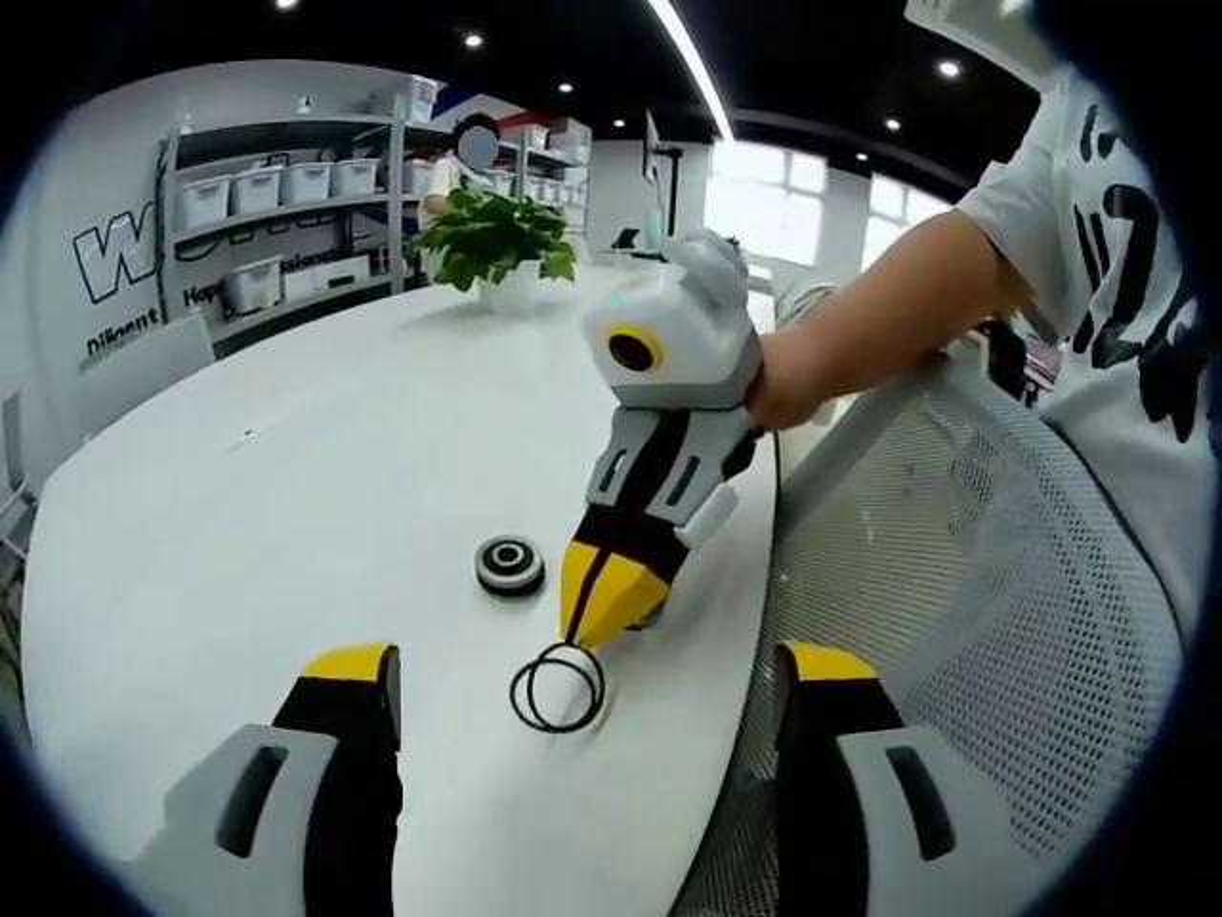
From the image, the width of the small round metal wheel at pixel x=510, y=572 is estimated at 4.1 cm.
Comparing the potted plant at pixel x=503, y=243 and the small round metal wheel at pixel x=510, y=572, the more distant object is the potted plant.
